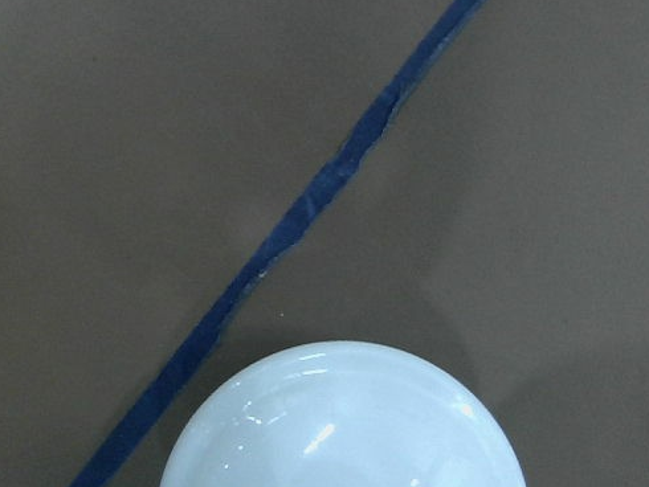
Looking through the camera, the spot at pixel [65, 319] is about 208 mm away.
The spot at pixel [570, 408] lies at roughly 206 mm from the camera.
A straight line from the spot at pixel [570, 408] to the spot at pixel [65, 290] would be 173 mm long.
